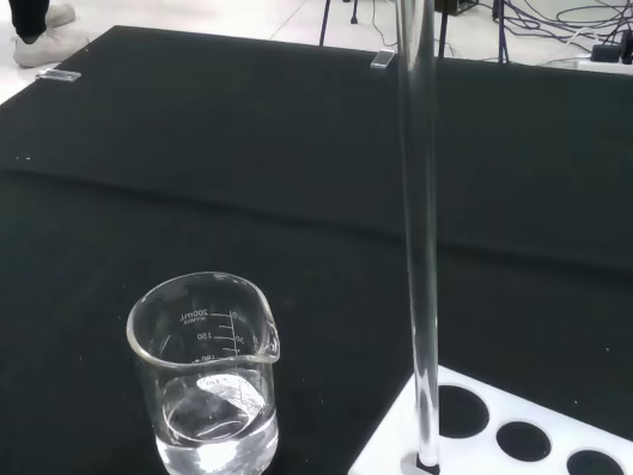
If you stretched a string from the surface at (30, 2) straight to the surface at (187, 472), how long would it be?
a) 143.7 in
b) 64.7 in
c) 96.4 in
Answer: c
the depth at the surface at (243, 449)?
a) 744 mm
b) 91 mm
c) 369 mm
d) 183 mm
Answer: c
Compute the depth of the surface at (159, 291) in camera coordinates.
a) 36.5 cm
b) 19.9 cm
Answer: a
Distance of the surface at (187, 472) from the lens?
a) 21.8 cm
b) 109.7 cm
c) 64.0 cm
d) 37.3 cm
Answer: d
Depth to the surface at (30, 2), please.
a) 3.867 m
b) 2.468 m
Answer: b
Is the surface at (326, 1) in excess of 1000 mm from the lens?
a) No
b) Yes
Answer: b
